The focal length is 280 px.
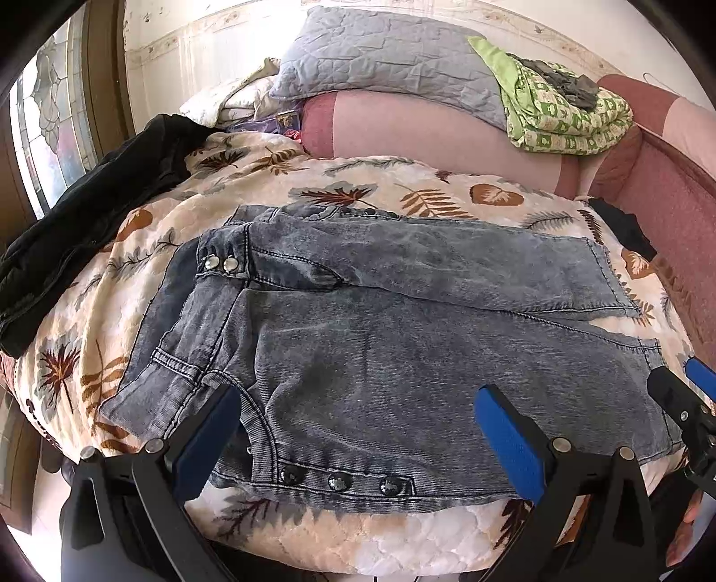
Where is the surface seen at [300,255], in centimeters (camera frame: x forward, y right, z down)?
(24.4, -5.2, -4.8)

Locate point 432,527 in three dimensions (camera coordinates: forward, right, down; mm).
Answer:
(132, 50, 143)

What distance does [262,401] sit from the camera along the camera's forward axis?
0.552ft

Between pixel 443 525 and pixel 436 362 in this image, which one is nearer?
pixel 443 525

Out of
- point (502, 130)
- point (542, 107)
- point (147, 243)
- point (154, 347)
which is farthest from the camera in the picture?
point (502, 130)

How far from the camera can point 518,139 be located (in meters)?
0.461

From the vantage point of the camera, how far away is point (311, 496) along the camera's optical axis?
0.450ft

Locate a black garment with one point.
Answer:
(89, 215)

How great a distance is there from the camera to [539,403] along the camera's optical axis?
0.181 meters

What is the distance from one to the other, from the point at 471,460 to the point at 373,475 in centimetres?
6.6

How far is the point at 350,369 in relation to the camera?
0.652ft

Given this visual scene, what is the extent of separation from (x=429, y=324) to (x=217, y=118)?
73.2 cm

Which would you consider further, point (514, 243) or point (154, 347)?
point (514, 243)

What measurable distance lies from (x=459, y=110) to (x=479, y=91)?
0.247 feet

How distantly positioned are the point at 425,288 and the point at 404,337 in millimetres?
56

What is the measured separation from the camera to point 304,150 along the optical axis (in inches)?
24.12

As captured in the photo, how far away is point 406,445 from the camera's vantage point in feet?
0.522

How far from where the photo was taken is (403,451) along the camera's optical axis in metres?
0.156
